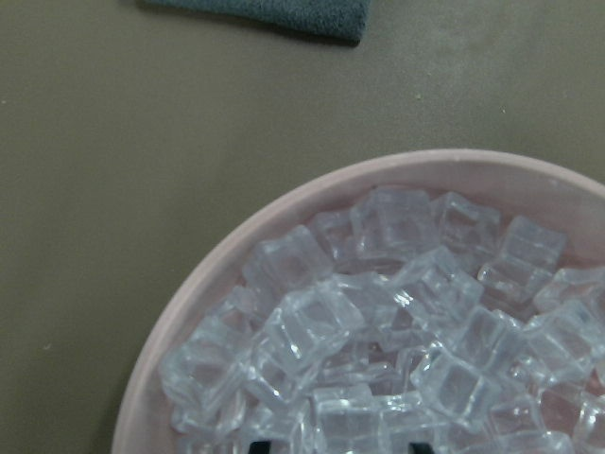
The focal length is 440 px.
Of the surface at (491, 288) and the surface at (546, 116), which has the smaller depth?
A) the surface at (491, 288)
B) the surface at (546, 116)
A)
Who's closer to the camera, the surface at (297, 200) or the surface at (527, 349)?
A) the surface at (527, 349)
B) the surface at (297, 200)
B)
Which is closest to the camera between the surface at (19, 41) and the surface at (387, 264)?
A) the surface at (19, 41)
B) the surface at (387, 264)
B)
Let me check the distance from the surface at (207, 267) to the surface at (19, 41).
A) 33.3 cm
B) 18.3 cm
B)
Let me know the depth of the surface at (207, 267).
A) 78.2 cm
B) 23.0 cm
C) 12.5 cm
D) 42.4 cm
C)
